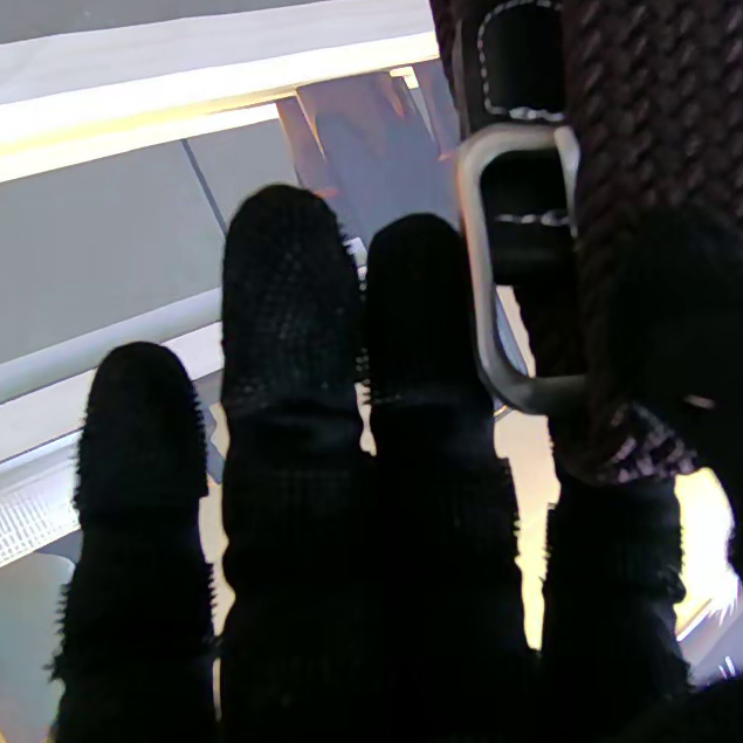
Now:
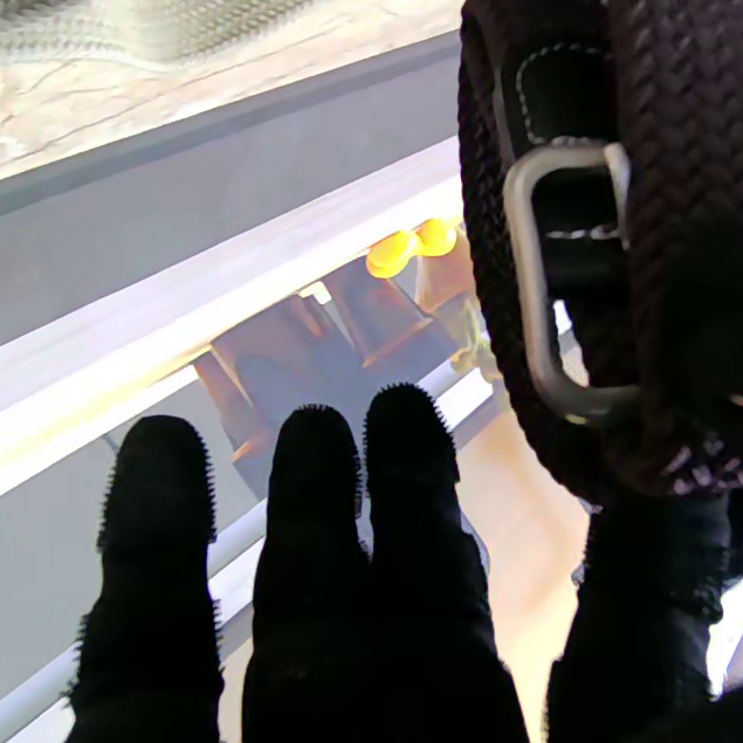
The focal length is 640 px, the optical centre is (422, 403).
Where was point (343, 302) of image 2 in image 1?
[429, 93]
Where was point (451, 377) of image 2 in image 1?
hidden
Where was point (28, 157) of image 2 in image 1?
out of view
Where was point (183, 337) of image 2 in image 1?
[268, 77]
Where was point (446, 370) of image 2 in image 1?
hidden
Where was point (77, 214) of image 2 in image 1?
out of view
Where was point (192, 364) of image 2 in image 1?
[275, 103]
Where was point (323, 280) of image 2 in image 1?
[412, 66]
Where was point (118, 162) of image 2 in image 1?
out of view
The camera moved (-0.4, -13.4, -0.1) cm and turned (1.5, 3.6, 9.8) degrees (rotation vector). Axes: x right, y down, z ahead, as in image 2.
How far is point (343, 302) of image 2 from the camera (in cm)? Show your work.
Match in image 1: (429, 93)
Lens distortion: small
Corrected for the turn = (429, 93) rotated by (-1.5, -3.6, -9.8) degrees = (338, 119)
Shift in y = 119 - 302 = -183 px
Pixels from centre = 119 - 403 = -284 px
Depth = (focal length × move down - pixels from centre × move ahead) / shift = (640 × (-13.4) - (-284) × (-0.1)) / (-183) = (-8576 - 28.4) / (-183) = -8604.4 / (-183) = 47.0 cm
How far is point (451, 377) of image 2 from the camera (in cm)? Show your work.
Match in image 1: hidden, so can't triangulate
Estimated depth ≈ 50.5 cm
